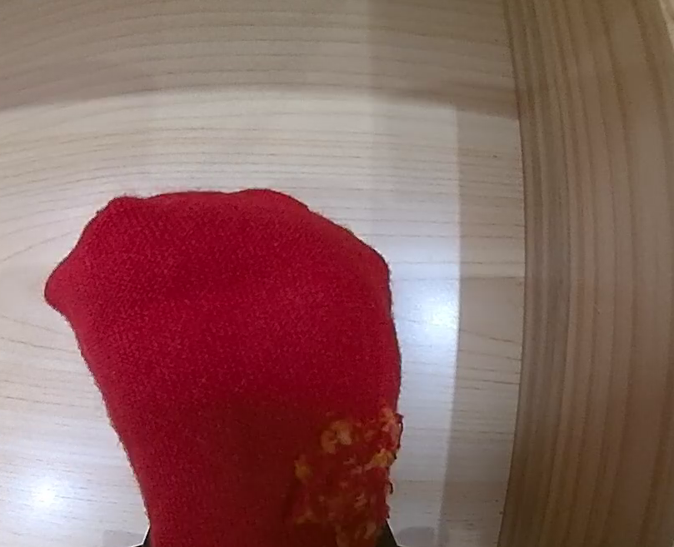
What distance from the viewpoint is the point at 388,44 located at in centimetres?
11.9

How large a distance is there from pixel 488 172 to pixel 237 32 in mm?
68

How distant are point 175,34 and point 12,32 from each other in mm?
49

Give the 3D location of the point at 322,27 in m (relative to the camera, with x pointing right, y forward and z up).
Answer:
(-0.002, 0.118, 0.062)

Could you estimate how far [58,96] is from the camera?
0.362 ft

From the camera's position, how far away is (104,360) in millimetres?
70

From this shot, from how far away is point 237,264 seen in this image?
7.6 centimetres

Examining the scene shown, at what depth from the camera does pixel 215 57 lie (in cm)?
11.5

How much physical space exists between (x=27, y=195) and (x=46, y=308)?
0.029 metres

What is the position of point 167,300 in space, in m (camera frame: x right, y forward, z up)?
(-0.024, 0.072, -0.004)

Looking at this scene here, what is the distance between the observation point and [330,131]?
115 millimetres

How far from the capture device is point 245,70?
115 millimetres

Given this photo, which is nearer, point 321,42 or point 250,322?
point 250,322

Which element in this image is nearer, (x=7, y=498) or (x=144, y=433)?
(x=144, y=433)

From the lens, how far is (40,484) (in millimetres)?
101

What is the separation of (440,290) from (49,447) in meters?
0.098

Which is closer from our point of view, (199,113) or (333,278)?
(333,278)

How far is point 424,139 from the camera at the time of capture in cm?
11.7

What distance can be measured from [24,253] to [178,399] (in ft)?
0.220

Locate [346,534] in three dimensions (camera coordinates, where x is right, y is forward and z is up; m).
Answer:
(0.002, 0.072, -0.040)
